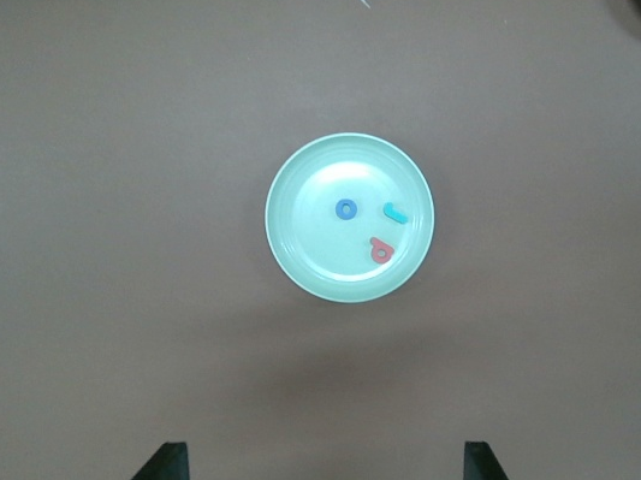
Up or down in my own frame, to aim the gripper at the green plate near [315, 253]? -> Up.
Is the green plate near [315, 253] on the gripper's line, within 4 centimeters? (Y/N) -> N.
